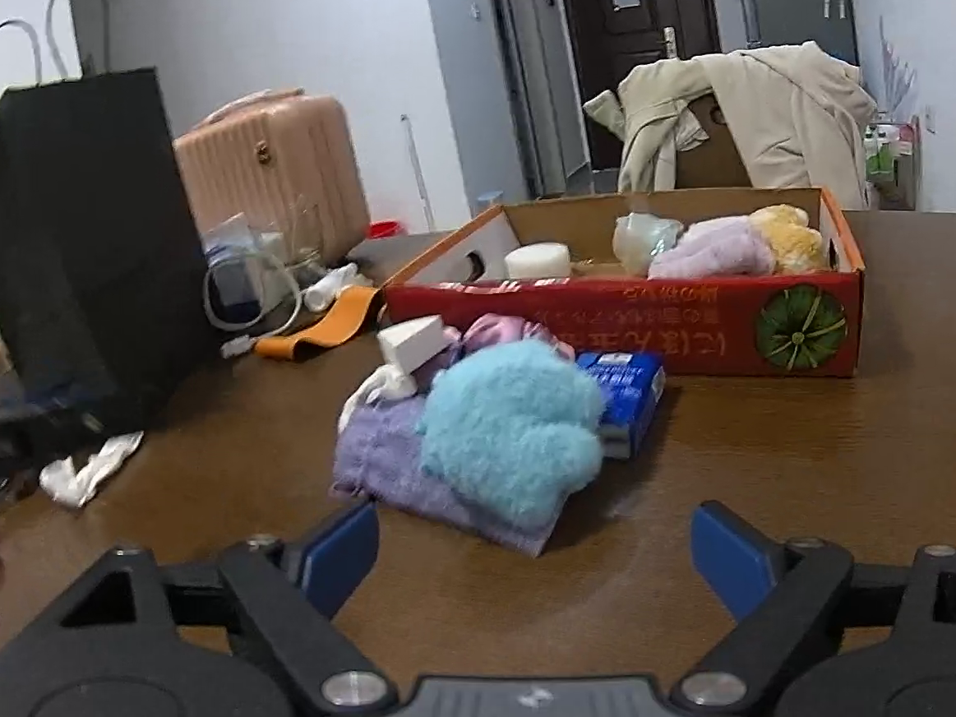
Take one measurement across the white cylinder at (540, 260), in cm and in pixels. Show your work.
Actual size ~ 6.1 cm
Opposite edges: (504, 263), (570, 259)
Size in pixels = sqrt((570 - 504)**2 + (263 - 259)**2) = 66 px
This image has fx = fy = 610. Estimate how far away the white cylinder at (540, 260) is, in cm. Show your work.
Distance from the camera = focal length * actual size / size in pixels = 610 * 6.1 / 66 = 56.4 cm
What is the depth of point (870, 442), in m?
0.292
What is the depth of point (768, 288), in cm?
33.5
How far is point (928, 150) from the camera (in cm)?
155.4
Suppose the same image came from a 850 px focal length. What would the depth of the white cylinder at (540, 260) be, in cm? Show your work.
Distance from the camera = focal length * actual size / size in pixels = 850 * 6.1 / 66 = 78.6 cm
